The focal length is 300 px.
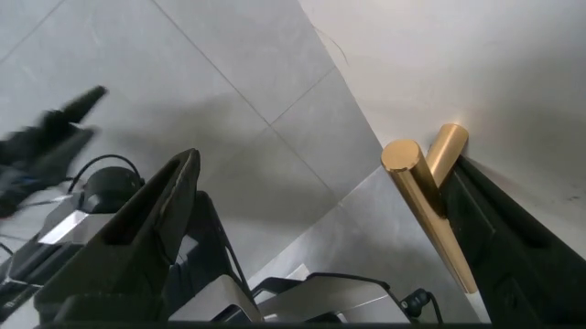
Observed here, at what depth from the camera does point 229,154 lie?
26.40 inches

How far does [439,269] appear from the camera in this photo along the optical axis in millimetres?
703

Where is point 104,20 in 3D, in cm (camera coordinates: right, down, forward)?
(-29.4, -22.6, 46.4)

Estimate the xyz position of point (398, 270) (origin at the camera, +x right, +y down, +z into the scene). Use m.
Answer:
(0.265, 0.268, 0.750)

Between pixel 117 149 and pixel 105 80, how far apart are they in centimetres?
14.1

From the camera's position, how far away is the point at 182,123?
59.4cm

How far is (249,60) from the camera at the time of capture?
55.6 cm

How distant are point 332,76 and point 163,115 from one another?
0.35m

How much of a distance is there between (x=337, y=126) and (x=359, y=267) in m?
0.39

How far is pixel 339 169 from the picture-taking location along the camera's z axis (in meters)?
0.81

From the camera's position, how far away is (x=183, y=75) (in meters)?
0.54

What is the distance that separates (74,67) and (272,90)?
1.116 feet

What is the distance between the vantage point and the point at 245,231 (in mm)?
840

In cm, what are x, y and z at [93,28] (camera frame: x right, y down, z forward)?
(-31.3, -21.4, 46.6)

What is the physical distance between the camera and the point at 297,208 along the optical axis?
0.85 m

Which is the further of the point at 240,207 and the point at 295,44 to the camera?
the point at 240,207

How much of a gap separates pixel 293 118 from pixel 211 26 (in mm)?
247

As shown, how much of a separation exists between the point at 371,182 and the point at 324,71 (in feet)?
1.31

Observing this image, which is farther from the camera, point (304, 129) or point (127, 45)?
point (304, 129)

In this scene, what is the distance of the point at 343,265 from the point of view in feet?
2.77

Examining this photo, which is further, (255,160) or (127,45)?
(255,160)
